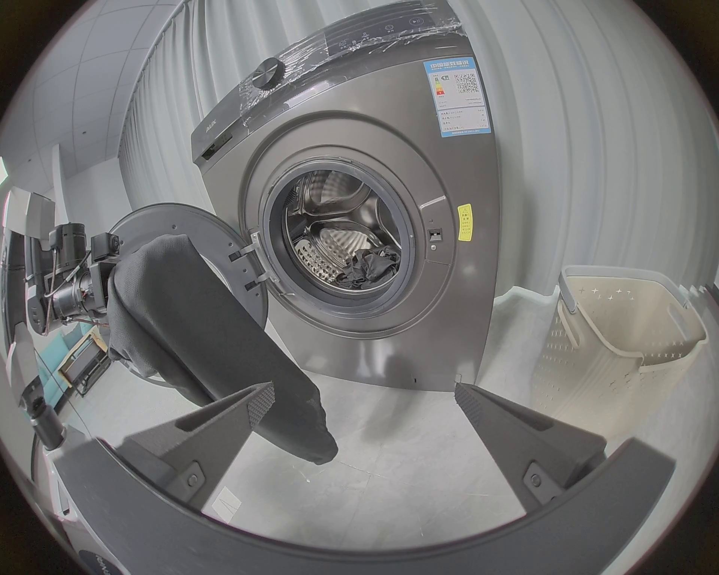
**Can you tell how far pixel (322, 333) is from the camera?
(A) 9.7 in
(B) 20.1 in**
B

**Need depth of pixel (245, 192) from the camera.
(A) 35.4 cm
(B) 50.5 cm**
A

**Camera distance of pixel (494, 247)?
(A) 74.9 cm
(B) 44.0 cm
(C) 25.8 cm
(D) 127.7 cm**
C

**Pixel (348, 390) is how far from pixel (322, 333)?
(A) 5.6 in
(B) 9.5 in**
B

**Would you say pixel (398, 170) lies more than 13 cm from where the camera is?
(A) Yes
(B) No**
A

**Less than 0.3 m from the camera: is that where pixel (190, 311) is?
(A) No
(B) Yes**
B

